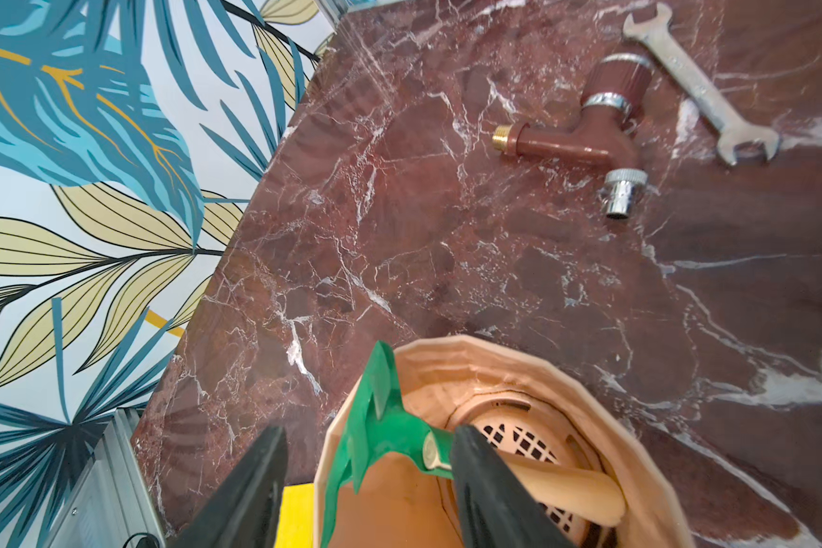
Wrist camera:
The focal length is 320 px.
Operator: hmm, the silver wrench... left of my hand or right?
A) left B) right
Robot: B
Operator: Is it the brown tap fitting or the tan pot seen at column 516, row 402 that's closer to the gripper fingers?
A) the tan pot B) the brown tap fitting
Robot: A
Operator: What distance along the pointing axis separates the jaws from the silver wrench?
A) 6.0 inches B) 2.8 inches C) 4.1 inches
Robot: A
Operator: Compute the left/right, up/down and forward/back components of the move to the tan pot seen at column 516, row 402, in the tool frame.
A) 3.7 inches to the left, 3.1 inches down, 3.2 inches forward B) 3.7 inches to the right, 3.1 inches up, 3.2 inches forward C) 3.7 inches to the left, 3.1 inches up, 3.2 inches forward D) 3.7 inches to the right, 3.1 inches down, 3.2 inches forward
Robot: D
